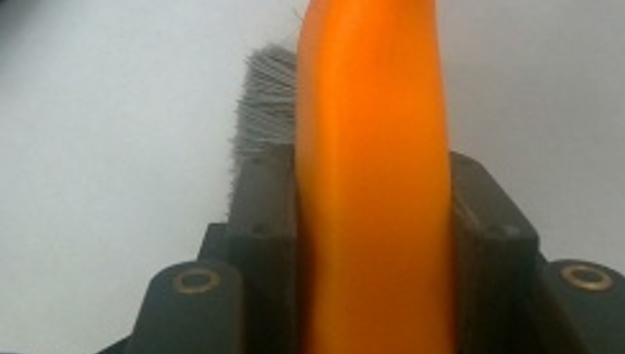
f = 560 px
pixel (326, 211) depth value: 2.7 inches
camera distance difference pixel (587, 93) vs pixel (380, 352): 1.9 inches
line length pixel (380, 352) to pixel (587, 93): 3.2 inches
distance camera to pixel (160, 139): 6.2 inches
